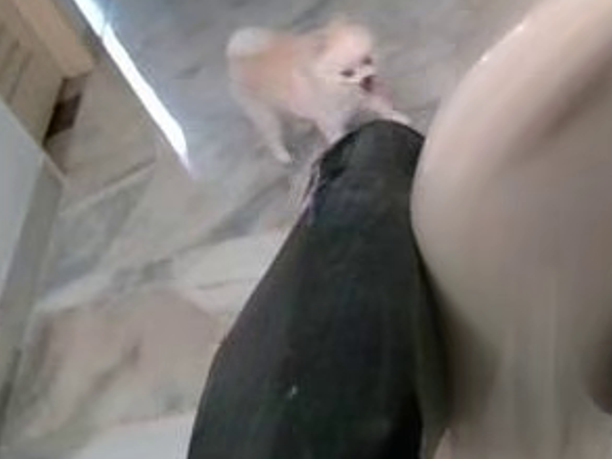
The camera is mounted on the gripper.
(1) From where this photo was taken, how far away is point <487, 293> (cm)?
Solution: 6.8cm
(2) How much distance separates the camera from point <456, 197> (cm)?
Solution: 6.3cm
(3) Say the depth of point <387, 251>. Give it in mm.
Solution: 68mm
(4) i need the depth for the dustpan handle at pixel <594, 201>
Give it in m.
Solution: 0.060m
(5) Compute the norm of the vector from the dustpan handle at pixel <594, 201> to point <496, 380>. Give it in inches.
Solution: 0.9in
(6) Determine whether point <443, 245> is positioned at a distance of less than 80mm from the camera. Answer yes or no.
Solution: Yes
